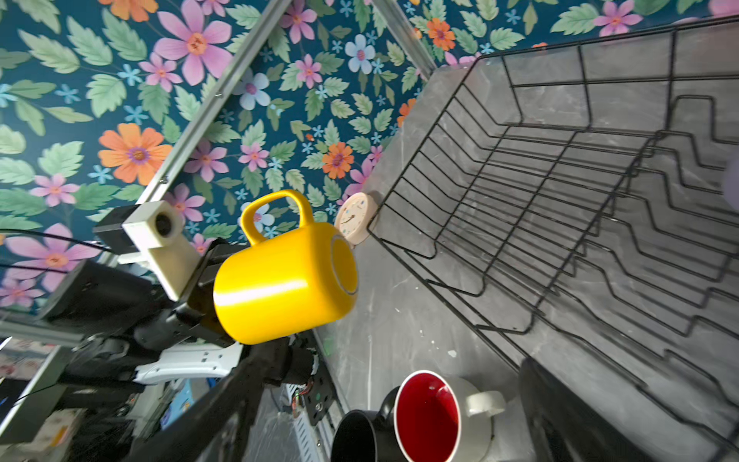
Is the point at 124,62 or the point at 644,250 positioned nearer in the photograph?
the point at 644,250

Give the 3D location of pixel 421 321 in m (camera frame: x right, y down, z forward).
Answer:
(0.057, 0.151, 0.423)

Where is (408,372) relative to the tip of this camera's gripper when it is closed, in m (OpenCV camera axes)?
(0.034, 0.166, 0.305)

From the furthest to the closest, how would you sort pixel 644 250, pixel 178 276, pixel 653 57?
pixel 653 57, pixel 644 250, pixel 178 276

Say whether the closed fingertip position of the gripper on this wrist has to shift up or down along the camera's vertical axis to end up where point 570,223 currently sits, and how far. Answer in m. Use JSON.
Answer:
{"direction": "up", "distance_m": 0.049}

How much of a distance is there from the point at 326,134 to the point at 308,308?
632mm

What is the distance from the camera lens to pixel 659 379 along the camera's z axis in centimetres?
23.1

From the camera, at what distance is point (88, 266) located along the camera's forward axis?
0.800 feet

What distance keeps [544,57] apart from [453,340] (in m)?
0.514

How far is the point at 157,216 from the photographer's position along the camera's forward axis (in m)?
0.224

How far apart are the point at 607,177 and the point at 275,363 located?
0.563m

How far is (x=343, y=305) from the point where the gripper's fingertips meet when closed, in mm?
113

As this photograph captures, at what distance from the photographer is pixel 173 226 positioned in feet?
0.787

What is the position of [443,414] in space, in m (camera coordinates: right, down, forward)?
(0.072, 0.231, 0.334)

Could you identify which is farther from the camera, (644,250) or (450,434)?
(450,434)

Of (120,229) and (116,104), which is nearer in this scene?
(120,229)

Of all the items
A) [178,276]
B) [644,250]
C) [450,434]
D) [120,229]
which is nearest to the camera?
[120,229]

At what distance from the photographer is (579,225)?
32.9cm

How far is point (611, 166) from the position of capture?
334 millimetres

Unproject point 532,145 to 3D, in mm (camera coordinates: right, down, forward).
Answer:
(239, -118, 426)

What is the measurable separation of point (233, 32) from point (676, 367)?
2.807 ft

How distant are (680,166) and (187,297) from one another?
52.5 centimetres

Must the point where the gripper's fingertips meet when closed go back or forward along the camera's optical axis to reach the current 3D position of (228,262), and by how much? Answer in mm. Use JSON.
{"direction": "forward", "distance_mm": 122}

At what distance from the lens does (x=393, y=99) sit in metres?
0.808

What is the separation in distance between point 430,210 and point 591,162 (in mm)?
259

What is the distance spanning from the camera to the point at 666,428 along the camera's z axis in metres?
0.217

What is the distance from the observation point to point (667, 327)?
0.228m
